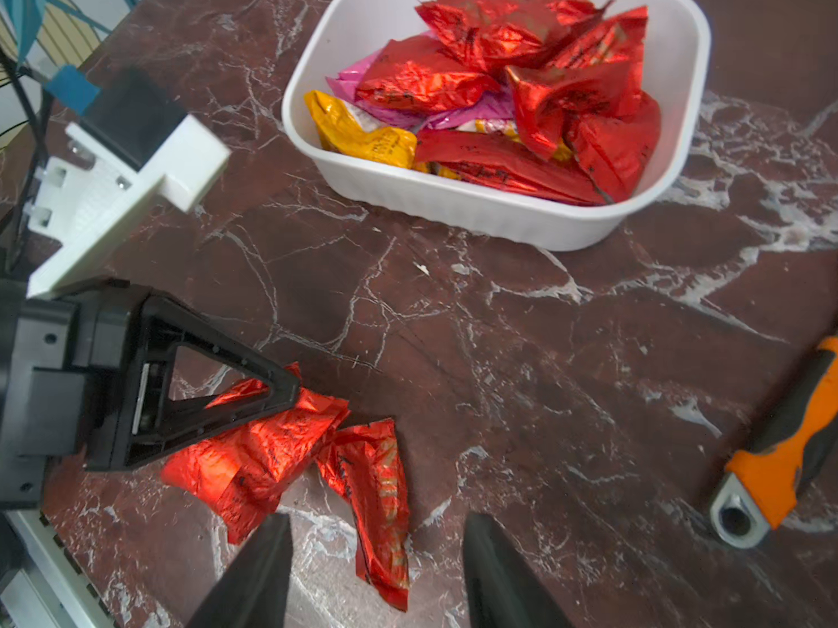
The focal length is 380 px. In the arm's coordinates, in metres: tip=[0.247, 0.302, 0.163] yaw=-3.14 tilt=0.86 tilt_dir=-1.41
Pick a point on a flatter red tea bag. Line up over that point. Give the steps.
Flatter red tea bag: pixel (374, 496)
Where the gripper would land: (419, 499)
Offset right in the picture: about -0.023 m
Offset up in the picture: about 0.002 m
Picture right, in the arm's axes = (cos(yaw), sin(yaw)) = (cos(-3.14), sin(-3.14)) = (-1.000, -0.002)
Picture up, in the arm's axes = (-sin(yaw), cos(yaw)) = (0.002, -1.000)
Move = offset right * picture right + offset up * picture up = -0.023 * (-1.000, -0.002) + 0.002 * (0.002, -1.000) = (0.023, -0.002) m
Goal = tip + move = (0.247, 0.302) + (0.023, -0.002) = (0.270, 0.300) m
Distance to move = sqrt(0.023^2 + (-0.002)^2) = 0.023 m
Lined up to begin with (within 0.02 m)? 0.023 >= 0.02, so no
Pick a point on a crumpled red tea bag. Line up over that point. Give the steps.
Crumpled red tea bag: pixel (262, 462)
Where the gripper would land: (419, 499)
Offset right in the picture: about -0.072 m
Offset up in the picture: about 0.017 m
Picture right, in the arm's axes = (cos(yaw), sin(yaw)) = (cos(-3.14), sin(-3.14)) = (-1.000, -0.002)
Picture up, in the arm's axes = (-sin(yaw), cos(yaw)) = (0.002, -1.000)
Move = offset right * picture right + offset up * picture up = -0.072 * (-1.000, -0.002) + 0.017 * (0.002, -1.000) = (0.072, -0.017) m
Goal = tip + move = (0.247, 0.302) + (0.072, -0.017) = (0.319, 0.285) m
Distance to move = sqrt(0.072^2 + (-0.017)^2) = 0.074 m
Lined up to begin with (within 0.02 m)? 0.074 >= 0.02, so no
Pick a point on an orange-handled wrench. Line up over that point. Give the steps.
Orange-handled wrench: pixel (803, 426)
Where the gripper would land: (419, 499)
Offset right in the picture: about 0.199 m
Offset up in the picture: about 0.037 m
Picture right, in the arm's axes = (cos(yaw), sin(yaw)) = (cos(-3.14), sin(-3.14)) = (-1.000, -0.002)
Picture up, in the arm's axes = (-sin(yaw), cos(yaw)) = (0.002, -1.000)
Move = offset right * picture right + offset up * picture up = 0.199 * (-1.000, -0.002) + 0.037 * (0.002, -1.000) = (-0.199, -0.037) m
Goal = tip + move = (0.247, 0.302) + (-0.199, -0.037) = (0.048, 0.265) m
Distance to move = sqrt((-0.199)^2 + (-0.037)^2) = 0.202 m
Lined up to begin with (within 0.02 m)? 0.202 >= 0.02, so no
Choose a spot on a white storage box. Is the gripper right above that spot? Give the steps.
White storage box: pixel (486, 215)
Where the gripper would land: (419, 499)
Offset right in the picture: about 0.050 m
Offset up in the picture: about 0.154 m
Picture right, in the arm's axes = (cos(yaw), sin(yaw)) = (cos(-3.14), sin(-3.14)) = (-1.000, -0.002)
Picture up, in the arm's axes = (-sin(yaw), cos(yaw)) = (0.002, -1.000)
Move = offset right * picture right + offset up * picture up = 0.050 * (-1.000, -0.002) + 0.154 * (0.002, -1.000) = (-0.050, -0.154) m
Goal = tip + move = (0.247, 0.302) + (-0.050, -0.154) = (0.197, 0.148) m
Distance to move = sqrt((-0.050)^2 + (-0.154)^2) = 0.162 m
Lined up (within 0.02 m)? 0.162 >= 0.02, so no
